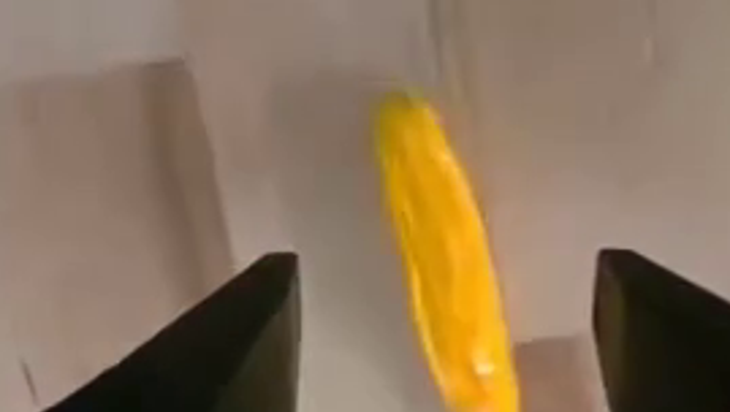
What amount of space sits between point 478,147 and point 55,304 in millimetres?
81

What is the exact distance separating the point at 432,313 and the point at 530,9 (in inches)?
1.94

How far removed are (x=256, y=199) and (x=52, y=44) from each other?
4.2cm

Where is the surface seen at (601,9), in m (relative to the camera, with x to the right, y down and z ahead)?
(0.036, -0.030, 0.131)

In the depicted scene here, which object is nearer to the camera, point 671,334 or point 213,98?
point 671,334

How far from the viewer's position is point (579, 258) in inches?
5.72

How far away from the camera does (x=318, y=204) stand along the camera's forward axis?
0.485ft

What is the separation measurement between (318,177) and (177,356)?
0.07 metres

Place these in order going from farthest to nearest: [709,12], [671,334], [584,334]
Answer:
[584,334] > [709,12] > [671,334]

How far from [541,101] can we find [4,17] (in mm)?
89

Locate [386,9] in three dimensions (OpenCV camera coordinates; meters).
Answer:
(0.003, -0.031, 0.135)

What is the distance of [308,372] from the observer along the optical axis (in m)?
0.16

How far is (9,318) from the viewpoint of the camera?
163mm

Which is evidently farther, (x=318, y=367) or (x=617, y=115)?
(x=318, y=367)

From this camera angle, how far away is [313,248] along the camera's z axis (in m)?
0.15

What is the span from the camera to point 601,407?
154mm

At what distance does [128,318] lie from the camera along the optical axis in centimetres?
16.0

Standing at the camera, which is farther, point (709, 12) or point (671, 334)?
point (709, 12)

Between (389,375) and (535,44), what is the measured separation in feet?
0.21

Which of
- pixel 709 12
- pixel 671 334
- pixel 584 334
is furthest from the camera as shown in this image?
pixel 584 334

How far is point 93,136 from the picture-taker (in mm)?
149

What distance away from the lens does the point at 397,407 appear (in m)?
0.16

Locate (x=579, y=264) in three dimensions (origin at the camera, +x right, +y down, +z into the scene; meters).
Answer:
(0.035, 0.009, 0.146)
